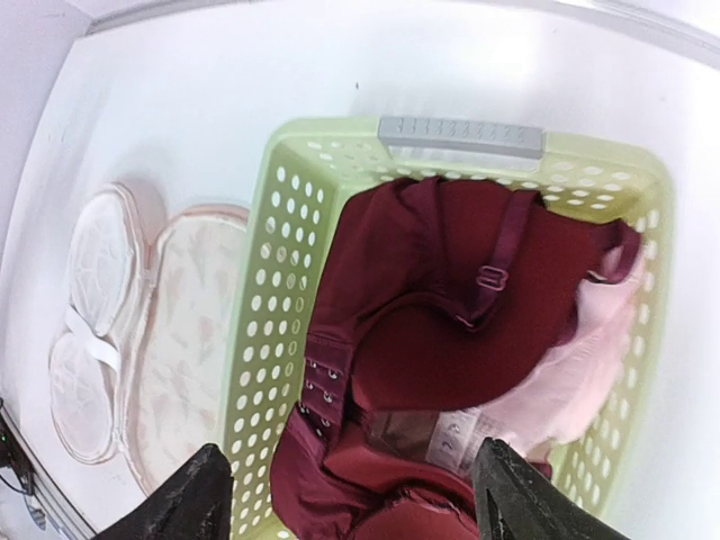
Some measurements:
<question>Estimate, in the real 3D scene, the distance from the grey handle seen at 460,136 to the basket seen at 269,294. Give it in inches. Roughly is fine. Tell me briefly.</question>
<answer>My estimate is 5 inches.</answer>
<question>Give the range difference of the basket seen at 269,294 relative to the pale pink garment seen at 585,360. Give it in inches. Roughly is fine. Tell me briefly.</question>
<answer>Around 2 inches, I think.</answer>
<question>Pixel 347,354 and pixel 80,484: which is further from the camera? Tell me briefly.</question>
<answer>That would be pixel 80,484.</answer>
<question>What depth does the camera see the grey handle seen at 460,136 at? Give it in inches. Roughly is fine. Tell me briefly.</question>
<answer>Depth: 7 inches.</answer>
<question>What's the spatial distance between the bra seen at 450,325 and pixel 340,153? Give it in inches. Roughly is fine. Tell me briefly.</question>
<answer>~4 inches</answer>
<question>Would you say the bra seen at 450,325 or pixel 615,258 is farther from the camera? Tell me briefly.</question>
<answer>The bra seen at 450,325, by depth.</answer>
<question>the camera and pixel 459,250 less than 10 inches apart?</question>
<answer>Yes.</answer>
<question>Tell me how far into the scene pixel 101,483 sits, measured from the camera. Give it in inches. Roughly is fine. Tell me briefly.</question>
<answer>Approximately 14 inches.</answer>
